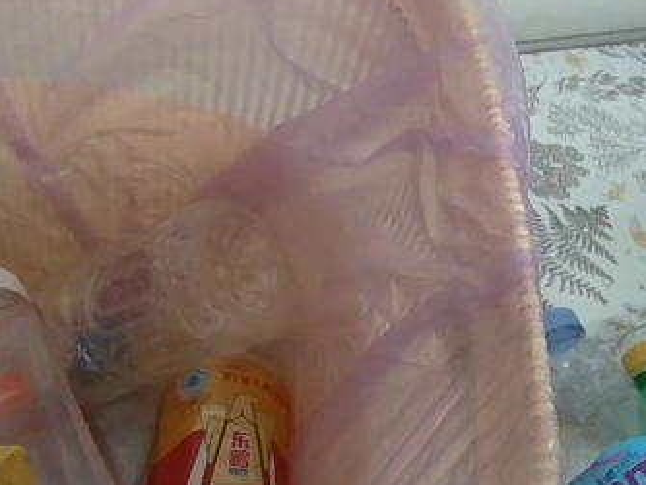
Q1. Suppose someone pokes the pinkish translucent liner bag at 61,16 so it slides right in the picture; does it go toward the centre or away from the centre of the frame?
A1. Toward the centre.

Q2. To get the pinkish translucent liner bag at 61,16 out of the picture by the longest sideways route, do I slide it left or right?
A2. Right.

